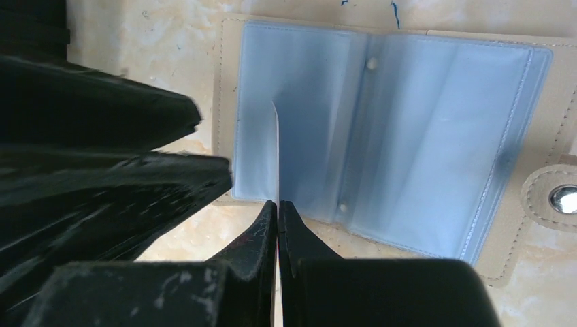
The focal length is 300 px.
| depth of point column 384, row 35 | 13.8 cm |
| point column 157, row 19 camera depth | 17.8 cm |
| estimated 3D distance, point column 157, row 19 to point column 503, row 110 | 19.3 cm |
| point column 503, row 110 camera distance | 12.8 cm |
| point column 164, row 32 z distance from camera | 17.8 cm |
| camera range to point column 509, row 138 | 13.0 cm |
